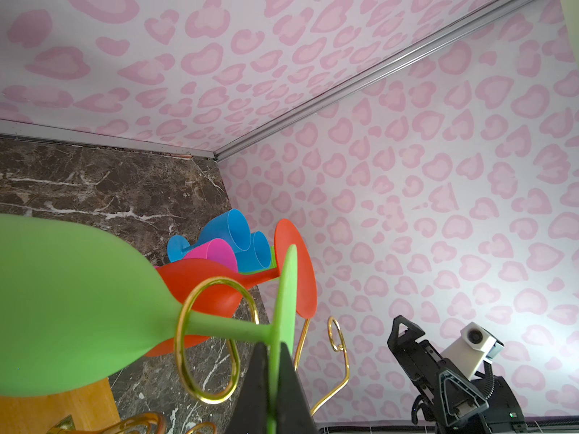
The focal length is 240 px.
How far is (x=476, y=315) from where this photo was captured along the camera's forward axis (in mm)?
759

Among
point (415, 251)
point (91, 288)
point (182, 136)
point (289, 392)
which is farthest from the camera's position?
point (415, 251)

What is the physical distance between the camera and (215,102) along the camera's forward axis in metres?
0.530

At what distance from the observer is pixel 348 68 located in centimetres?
64.5

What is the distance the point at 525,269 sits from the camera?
28.06 inches

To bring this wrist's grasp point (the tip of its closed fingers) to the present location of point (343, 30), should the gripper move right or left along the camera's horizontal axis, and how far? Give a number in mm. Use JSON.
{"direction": "right", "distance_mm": 111}

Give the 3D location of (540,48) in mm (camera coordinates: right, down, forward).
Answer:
(588, -372, 629)

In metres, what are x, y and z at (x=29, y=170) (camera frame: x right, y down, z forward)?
(-0.372, -0.062, 0.314)

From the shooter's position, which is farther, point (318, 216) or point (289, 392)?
point (318, 216)

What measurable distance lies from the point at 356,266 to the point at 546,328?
0.496 metres

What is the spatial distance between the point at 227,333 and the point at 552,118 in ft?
2.951

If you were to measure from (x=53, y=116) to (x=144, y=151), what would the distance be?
0.187 meters

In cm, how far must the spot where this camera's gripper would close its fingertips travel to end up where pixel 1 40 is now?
39.1

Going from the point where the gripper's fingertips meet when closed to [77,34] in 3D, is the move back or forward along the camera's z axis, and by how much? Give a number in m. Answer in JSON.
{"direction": "forward", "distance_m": 0.165}

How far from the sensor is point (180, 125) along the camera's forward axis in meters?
0.559

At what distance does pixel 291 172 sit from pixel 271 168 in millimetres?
74

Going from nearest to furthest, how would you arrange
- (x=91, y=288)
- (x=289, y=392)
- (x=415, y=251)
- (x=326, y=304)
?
(x=289, y=392), (x=91, y=288), (x=415, y=251), (x=326, y=304)

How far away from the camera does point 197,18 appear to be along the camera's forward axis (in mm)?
312

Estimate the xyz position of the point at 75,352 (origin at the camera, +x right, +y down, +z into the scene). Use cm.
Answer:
(-8.8, 5.2, 9.2)

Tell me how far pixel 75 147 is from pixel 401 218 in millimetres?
806

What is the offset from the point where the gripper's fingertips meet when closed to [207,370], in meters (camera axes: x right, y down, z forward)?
(-0.172, 0.265, 0.426)

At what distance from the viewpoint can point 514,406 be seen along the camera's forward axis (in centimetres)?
41.2

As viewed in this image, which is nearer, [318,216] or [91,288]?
[91,288]

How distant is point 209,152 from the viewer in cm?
80.7

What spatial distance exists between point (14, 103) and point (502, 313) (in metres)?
1.141

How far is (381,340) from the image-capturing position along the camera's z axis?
0.837m

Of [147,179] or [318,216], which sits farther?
[318,216]
